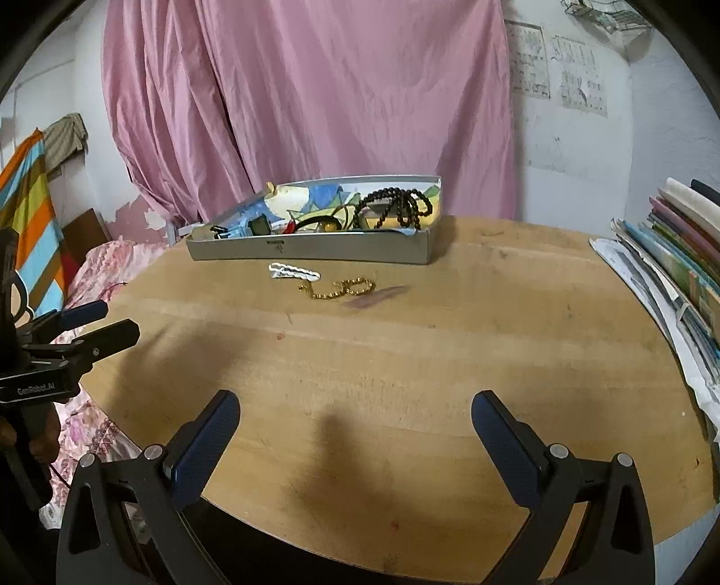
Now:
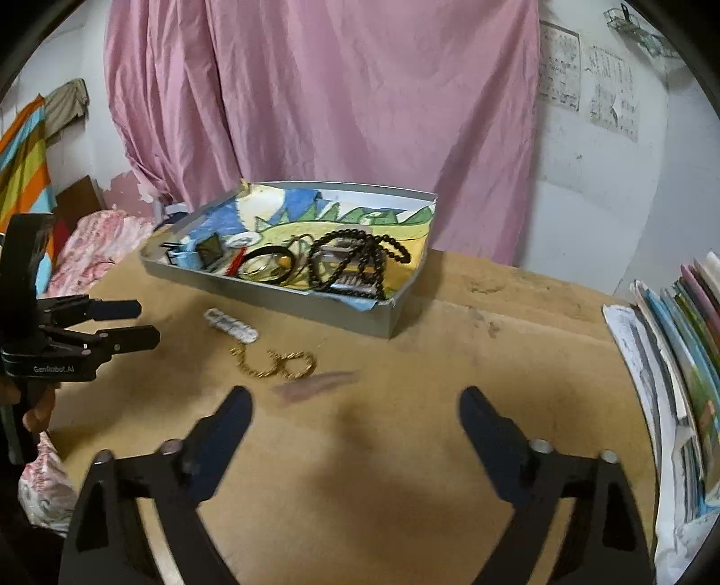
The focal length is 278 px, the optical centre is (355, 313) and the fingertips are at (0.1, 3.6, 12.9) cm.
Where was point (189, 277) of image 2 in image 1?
[246, 245]
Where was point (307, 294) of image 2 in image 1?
[362, 233]
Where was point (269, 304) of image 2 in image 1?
[326, 253]
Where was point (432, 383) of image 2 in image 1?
[467, 287]
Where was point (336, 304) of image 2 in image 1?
[387, 235]
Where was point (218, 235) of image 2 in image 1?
[265, 216]
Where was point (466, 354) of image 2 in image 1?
[487, 270]
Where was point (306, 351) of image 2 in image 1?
[365, 278]
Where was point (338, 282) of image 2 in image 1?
[382, 227]
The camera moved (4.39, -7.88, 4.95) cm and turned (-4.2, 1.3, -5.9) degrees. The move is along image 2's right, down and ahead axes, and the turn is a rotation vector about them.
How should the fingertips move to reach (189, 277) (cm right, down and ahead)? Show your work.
Same point in image 1: (246, 245)
Lens distortion: large, but it has little effect on this depth
Without the rotation = (246, 245) rotated by (4.2, -1.3, 5.9) degrees = (245, 211)
Parallax in y = 211 − 277 = -66 px
Pixels from centre = 211 − 313 = -102 px
Depth = (focal length × move down − pixels from centre × move ahead) ÷ parallax = (278 × (-7.88) − (-102) × 4.95) ÷ (-66) = (-2190.64 − (-504.9)) ÷ (-66) = -1685.74 ÷ (-66) = 25.5 cm
Right of the camera ≈ -17.7 cm
Down from the camera ≈ -3.8 cm
From the fingertips = (right, down, depth) − fingertips = (-17.7, -3.8, 25.5) − (0.1, 3.6, 12.9) = (-17.8, -7.4, 12.6) cm
Would the fingertips close on that exact spot? no
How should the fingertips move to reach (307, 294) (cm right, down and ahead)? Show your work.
Same point in image 1: (362, 233)
Lens distortion: small
Without the rotation = (362, 233) rotated by (4.2, -1.3, 5.9) degrees = (365, 211)
Parallax in y = 211 − 294 = -83 px
Pixels from centre = 211 − 313 = -102 px
Depth = (focal length × move down − pixels from centre × move ahead) ÷ parallax = (278 × (-7.88) − (-102) × 4.95) ÷ (-83) = (-2190.64 − (-504.9)) ÷ (-83) = -1685.74 ÷ (-83) = 20.3 cm
Right of the camera ≈ -3.6 cm
Down from the camera ≈ -1.5 cm
From the fingertips = (right, down, depth) − fingertips = (-3.6, -1.5, 20.3) − (0.1, 3.6, 12.9) = (-3.7, -5.1, 7.4) cm
Would the fingertips close on that exact spot? no
